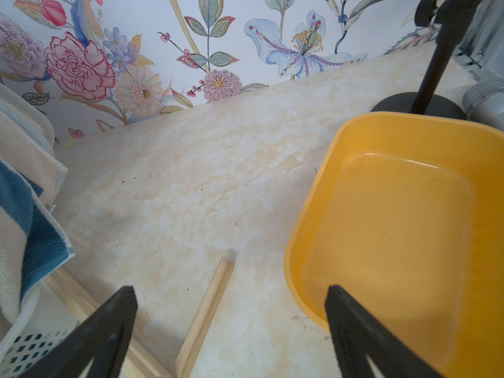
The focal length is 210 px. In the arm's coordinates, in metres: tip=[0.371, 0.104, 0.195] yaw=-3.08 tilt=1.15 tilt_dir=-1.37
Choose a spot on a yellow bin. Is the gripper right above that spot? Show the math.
Yellow bin: pixel (298, 249)
Spot straight below the gripper: (281, 335)
Error right in the picture ≈ 0.033 m
Error up in the picture ≈ 0.069 m
Picture right, in the arm's axes = (cos(yaw), sin(yaw)) = (cos(-3.08), sin(-3.08)) = (-0.998, -0.062)
Picture up, in the arm's axes = (-sin(yaw), cos(yaw)) = (0.062, -0.998)
Move = error right × picture right + error up × picture up = 0.033 × (-0.998, -0.062) + 0.069 × (0.062, -0.998) = (-0.029, -0.071) m
New position = tip + move = (0.371, 0.104) + (-0.029, -0.071) = (0.342, 0.033) m
Length of the move = √((-0.029)² + (-0.071)²) = 0.077 m
Lined up (within 0.02 m)? 0.077 ≥ 0.02, so no
